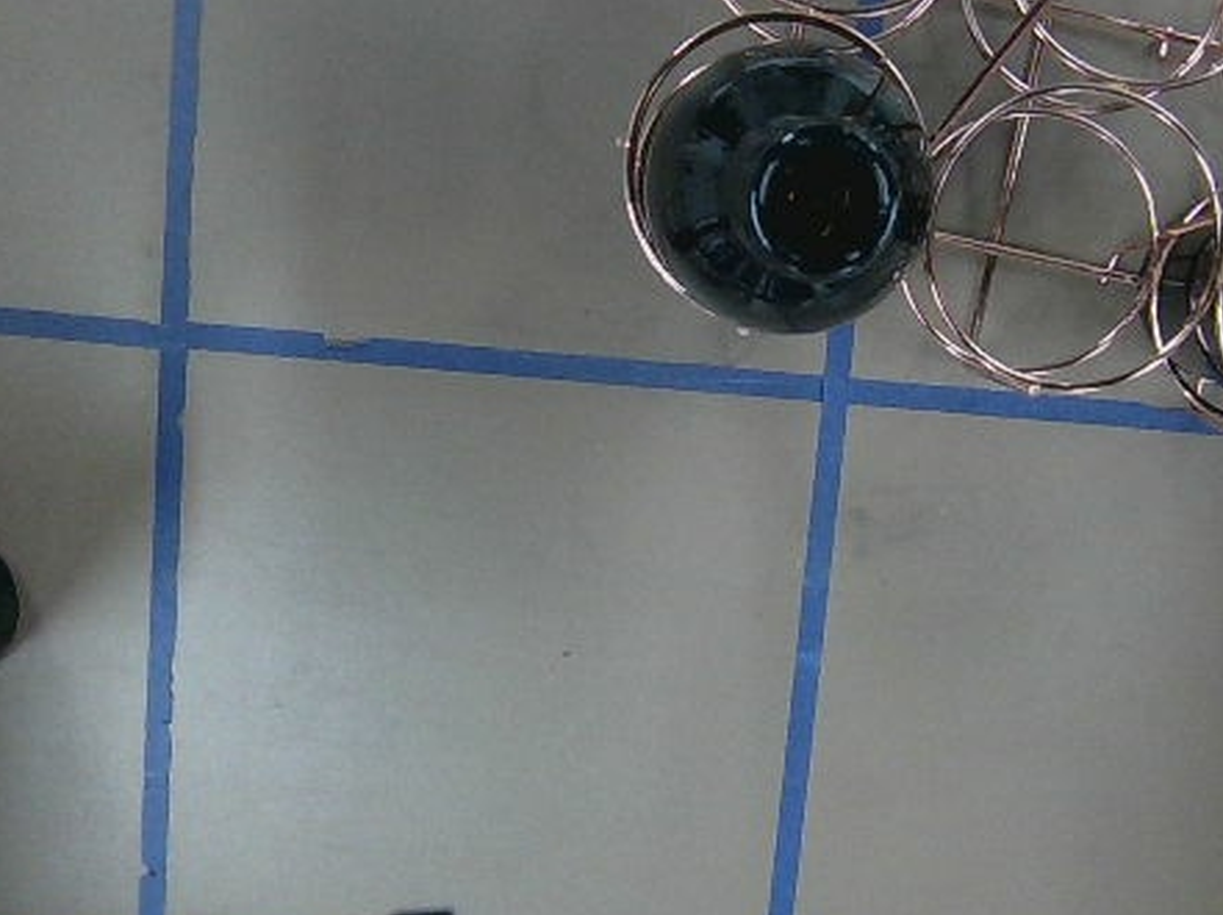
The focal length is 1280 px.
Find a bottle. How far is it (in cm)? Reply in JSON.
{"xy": [786, 187], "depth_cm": 21.3}
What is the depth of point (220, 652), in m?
0.48
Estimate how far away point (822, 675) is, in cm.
48.9
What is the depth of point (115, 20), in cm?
45.2
